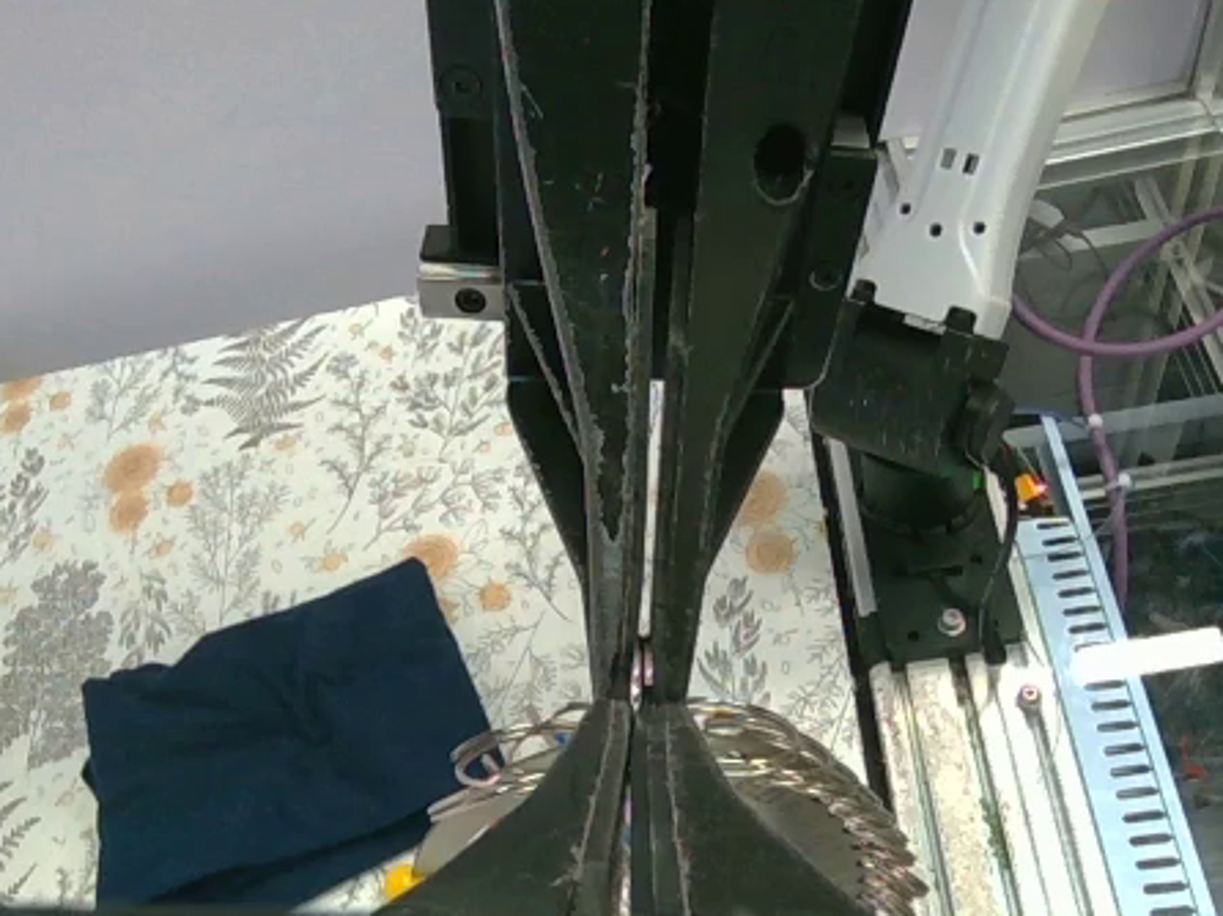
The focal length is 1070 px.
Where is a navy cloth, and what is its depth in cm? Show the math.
Position in the image: (256, 769)
Edges: (100, 826), (473, 689)
Size in the image = sqrt((473 - 100)**2 + (826 - 689)**2) = 397 px
Real size ~ 21.4 cm
Distance from the camera = focal length * real size / size in the image = 1070 * 21.4 / 397 = 57.7 cm
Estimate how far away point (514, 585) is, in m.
0.634
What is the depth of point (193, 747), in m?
0.580
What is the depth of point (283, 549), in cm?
68.8
